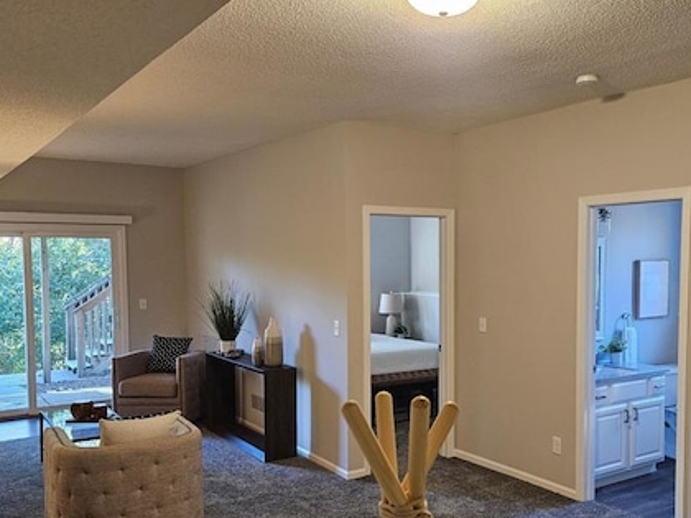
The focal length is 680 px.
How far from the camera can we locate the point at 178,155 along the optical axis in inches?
274

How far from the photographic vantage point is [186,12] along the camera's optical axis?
74.2 inches

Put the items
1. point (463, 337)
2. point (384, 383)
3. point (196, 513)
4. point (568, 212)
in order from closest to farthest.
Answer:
point (196, 513), point (568, 212), point (463, 337), point (384, 383)

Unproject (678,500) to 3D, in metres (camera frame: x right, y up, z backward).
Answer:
(1.94, -1.41, -3.70)

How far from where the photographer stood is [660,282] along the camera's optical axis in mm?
5827

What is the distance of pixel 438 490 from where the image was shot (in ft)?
15.2

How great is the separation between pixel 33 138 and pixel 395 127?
2.46 metres

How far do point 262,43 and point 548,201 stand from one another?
2332 millimetres

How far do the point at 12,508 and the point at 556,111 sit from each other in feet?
14.7

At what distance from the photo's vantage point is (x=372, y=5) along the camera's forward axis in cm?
275

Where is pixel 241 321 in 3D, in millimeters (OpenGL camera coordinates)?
(-987, -605, -6561)

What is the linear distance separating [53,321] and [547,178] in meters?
5.42

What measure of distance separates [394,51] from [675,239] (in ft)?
12.8

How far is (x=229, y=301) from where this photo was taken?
686cm

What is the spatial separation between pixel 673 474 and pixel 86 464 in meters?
4.14

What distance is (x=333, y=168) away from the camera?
516 cm

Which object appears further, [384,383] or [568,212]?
[384,383]

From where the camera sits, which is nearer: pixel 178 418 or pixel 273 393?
pixel 178 418

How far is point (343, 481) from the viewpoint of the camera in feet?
16.1

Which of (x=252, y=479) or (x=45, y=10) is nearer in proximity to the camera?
(x=45, y=10)

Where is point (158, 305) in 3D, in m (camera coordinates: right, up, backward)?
(-2.12, -0.54, -7.96)

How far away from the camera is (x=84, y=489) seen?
3.40 m

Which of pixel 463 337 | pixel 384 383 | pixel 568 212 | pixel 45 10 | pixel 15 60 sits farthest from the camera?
pixel 384 383
